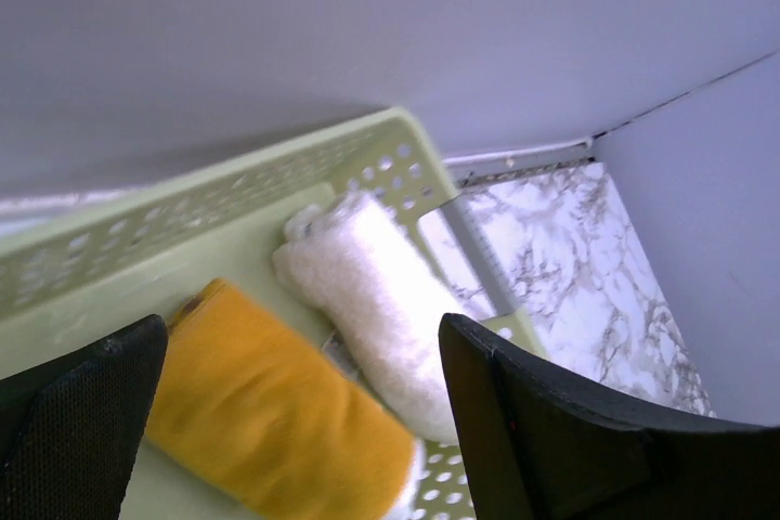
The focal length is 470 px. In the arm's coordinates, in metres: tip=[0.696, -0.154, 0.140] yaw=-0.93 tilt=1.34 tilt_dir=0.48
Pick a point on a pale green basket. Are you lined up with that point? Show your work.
Pale green basket: at (5, 303)
Where the gripper would land if lowered vertically: (173, 378)
Gap right in the image ~ -0.078 m
Gap up in the image ~ 0.013 m
Image right, in the arm's axes = (cos(yaw), sin(yaw)) = (cos(-0.93), sin(-0.93)) = (0.598, -0.802)
Image up, in the arm's axes = (-sin(yaw), cos(yaw)) = (0.802, 0.598)
Move = gap right * image right + gap up * image up = -0.078 * (0.598, -0.802) + 0.013 * (0.802, 0.598) = (-0.036, 0.070) m
Target = tip + move = (0.696, -0.154) + (-0.036, 0.070) = (0.660, -0.084) m
Length of the move = sqrt((-0.036)**2 + 0.070**2) = 0.079 m
Lined up (within 0.02 m)? 0.079 >= 0.02, so no
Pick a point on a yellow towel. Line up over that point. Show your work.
Yellow towel: at (261, 419)
Where the gripper would land if lowered vertically: (173, 378)
Gap right in the image ~ 0.025 m
Gap up in the image ~ -0.022 m
Image right, in the arm's axes = (cos(yaw), sin(yaw)) = (cos(-0.93), sin(-0.93)) = (0.598, -0.802)
Image up, in the arm's axes = (-sin(yaw), cos(yaw)) = (0.802, 0.598)
Move = gap right * image right + gap up * image up = 0.025 * (0.598, -0.802) + (-0.022) * (0.802, 0.598) = (-0.003, -0.033) m
Target = tip + move = (0.696, -0.154) + (-0.003, -0.033) = (0.693, -0.187) m
Length of the move = sqrt((-0.003)**2 + (-0.033)**2) = 0.033 m
Lined up before the move (within 0.02 m)? 0.033 >= 0.02, so no
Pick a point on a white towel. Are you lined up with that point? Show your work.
White towel: at (353, 268)
Where the gripper would land if lowered vertically: (173, 378)
Gap right in the image ~ 0.060 m
Gap up in the image ~ 0.050 m
Image right, in the arm's axes = (cos(yaw), sin(yaw)) = (cos(-0.93), sin(-0.93)) = (0.598, -0.802)
Image up, in the arm's axes = (-sin(yaw), cos(yaw)) = (0.802, 0.598)
Move = gap right * image right + gap up * image up = 0.060 * (0.598, -0.802) + 0.050 * (0.802, 0.598) = (0.076, -0.018) m
Target = tip + move = (0.696, -0.154) + (0.076, -0.018) = (0.772, -0.172) m
Length of the move = sqrt(0.076**2 + (-0.018)**2) = 0.078 m
Lined up (within 0.02 m)? 0.078 >= 0.02, so no
